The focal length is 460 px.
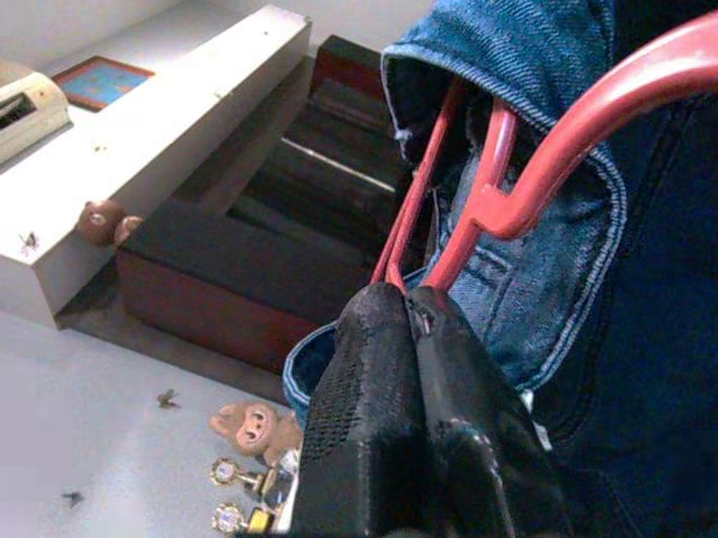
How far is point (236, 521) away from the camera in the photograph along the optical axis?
0.977m

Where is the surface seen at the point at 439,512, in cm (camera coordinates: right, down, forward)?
(1.0, 3.2, 6.0)

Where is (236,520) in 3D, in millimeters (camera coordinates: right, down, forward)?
(-273, 542, 978)

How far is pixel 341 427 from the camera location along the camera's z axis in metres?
0.058

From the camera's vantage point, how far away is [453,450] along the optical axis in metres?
0.058

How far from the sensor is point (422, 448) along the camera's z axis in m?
0.060

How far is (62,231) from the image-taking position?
3.440 feet

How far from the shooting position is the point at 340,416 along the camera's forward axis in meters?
0.060

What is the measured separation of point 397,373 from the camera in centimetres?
6.4

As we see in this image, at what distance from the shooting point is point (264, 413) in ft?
3.462

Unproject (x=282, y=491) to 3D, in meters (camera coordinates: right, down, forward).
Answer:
(-0.163, 0.449, 0.918)

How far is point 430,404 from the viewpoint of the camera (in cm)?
6.2
